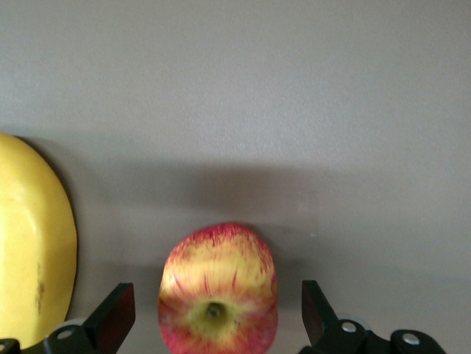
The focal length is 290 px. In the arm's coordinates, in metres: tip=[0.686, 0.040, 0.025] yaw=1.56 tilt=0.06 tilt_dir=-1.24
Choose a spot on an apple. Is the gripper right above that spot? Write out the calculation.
Apple: pixel (218, 287)
Going straight down, the gripper lands at: (219, 288)
Error right in the picture: about 0.004 m
Error up in the picture: about 0.014 m
Picture right, in the arm's axes = (cos(yaw), sin(yaw)) = (cos(1.56), sin(1.56)) = (0.011, 1.000)
Picture up, in the arm's axes = (-sin(yaw), cos(yaw)) = (-1.000, 0.011)
Move = error right * picture right + error up * picture up = 0.004 * (0.011, 1.000) + 0.014 * (-1.000, 0.011) = (-0.014, 0.004) m
Target = tip + move = (0.686, 0.040) + (-0.014, 0.004) = (0.672, 0.044) m
Length of the move = sqrt((-0.014)^2 + 0.004^2) = 0.015 m
Lined up (within 0.02 m)? 0.015 < 0.02, so yes
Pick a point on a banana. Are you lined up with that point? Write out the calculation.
Banana: pixel (33, 243)
Going straight down, the gripper lands at: (219, 288)
Error right in the picture: about -0.109 m
Error up in the picture: about 0.027 m
Picture right, in the arm's axes = (cos(yaw), sin(yaw)) = (cos(1.56), sin(1.56)) = (0.011, 1.000)
Picture up, in the arm's axes = (-sin(yaw), cos(yaw)) = (-1.000, 0.011)
Move = error right * picture right + error up * picture up = -0.109 * (0.011, 1.000) + 0.027 * (-1.000, 0.011) = (-0.028, -0.109) m
Target = tip + move = (0.686, 0.040) + (-0.028, -0.109) = (0.658, -0.069) m
Length of the move = sqrt((-0.028)^2 + (-0.109)^2) = 0.113 m
Lined up (within 0.02 m)? 0.113 >= 0.02, so no
